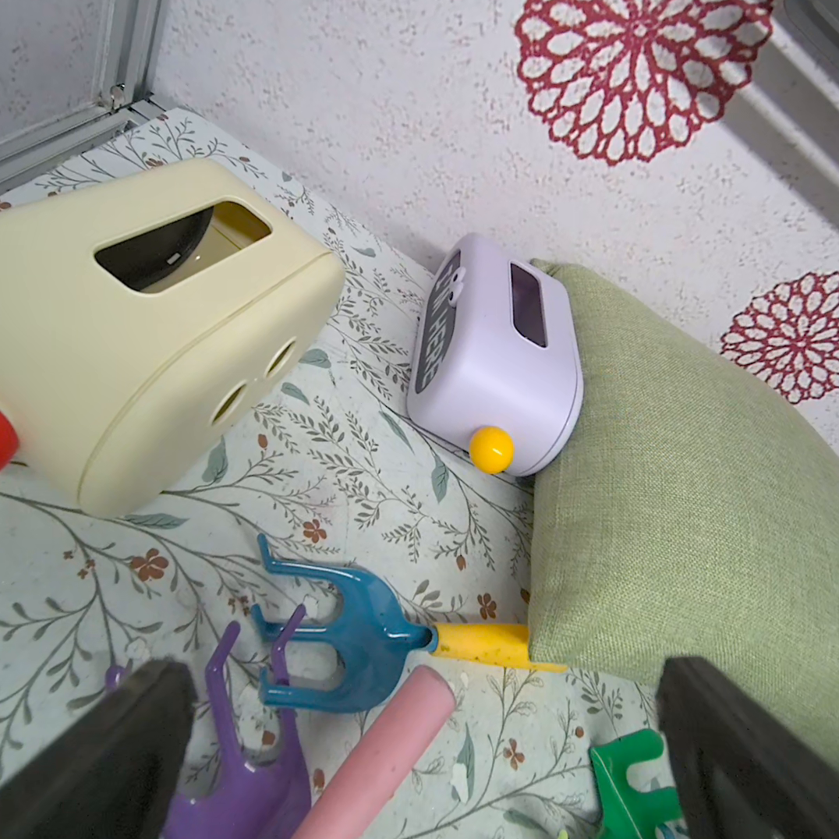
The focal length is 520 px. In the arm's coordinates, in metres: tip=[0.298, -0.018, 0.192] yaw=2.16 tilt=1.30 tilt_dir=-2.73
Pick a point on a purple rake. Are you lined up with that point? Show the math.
Purple rake: pixel (246, 799)
Going straight down, the gripper lands at: (202, 820)
Offset right in the image ≈ 0.016 m
Offset up in the image ≈ 0.008 m
Image right, in the arm's axes = (cos(yaw), sin(yaw)) = (cos(2.16), sin(2.16)) = (-0.556, 0.831)
Image up, in the arm's axes = (-sin(yaw), cos(yaw)) = (-0.831, -0.556)
Move = offset right × image right + offset up × image up = 0.016 × (-0.556, 0.831) + 0.008 × (-0.831, -0.556) = (-0.016, 0.009) m
New position = tip + move = (0.298, -0.018) + (-0.016, 0.009) = (0.282, -0.009) m
Length of the move = √((-0.016)² + 0.009²) = 0.018 m
Lined up (within 0.02 m)? 0.018 < 0.02, so yes
